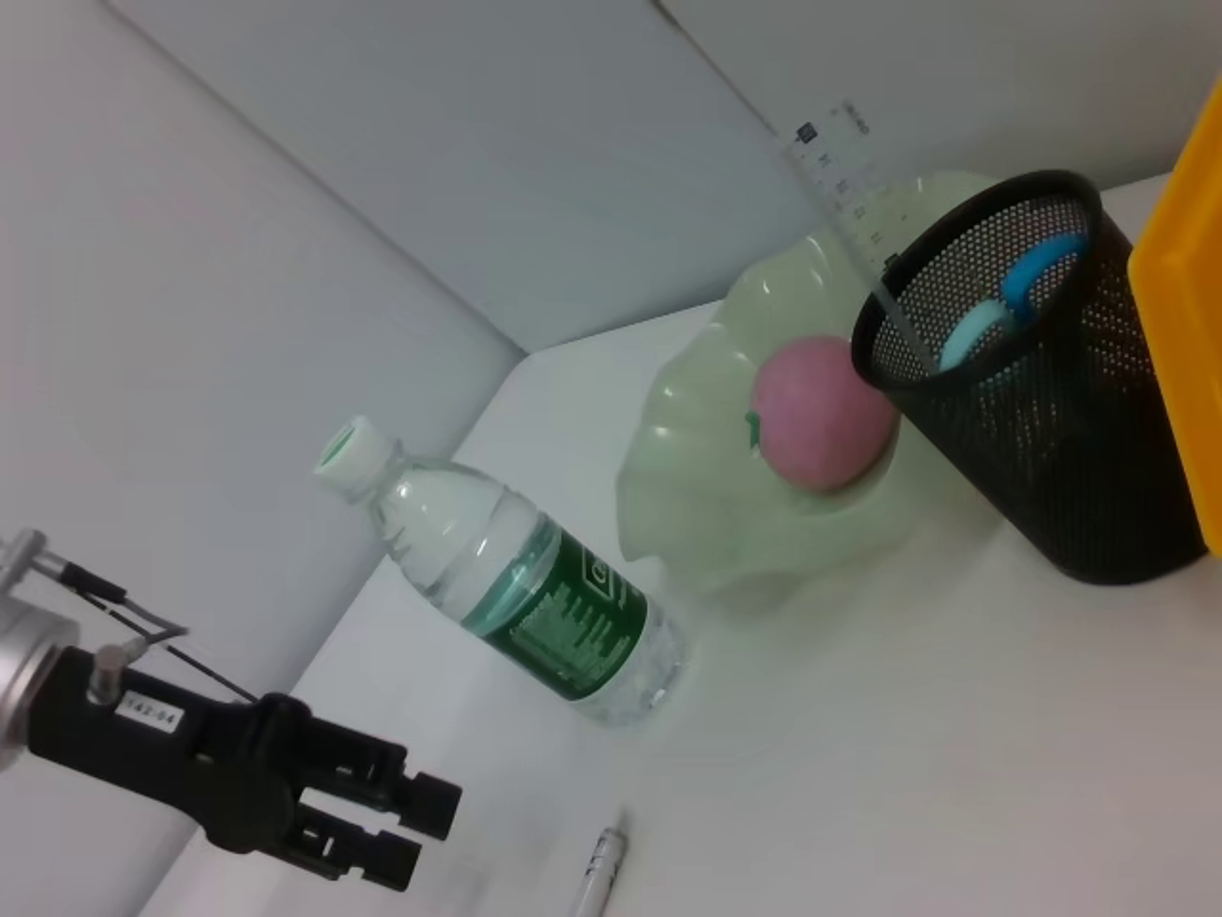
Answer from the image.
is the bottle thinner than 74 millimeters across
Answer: Yes.
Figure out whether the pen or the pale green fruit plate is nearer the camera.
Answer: pen
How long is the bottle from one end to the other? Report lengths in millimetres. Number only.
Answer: 180
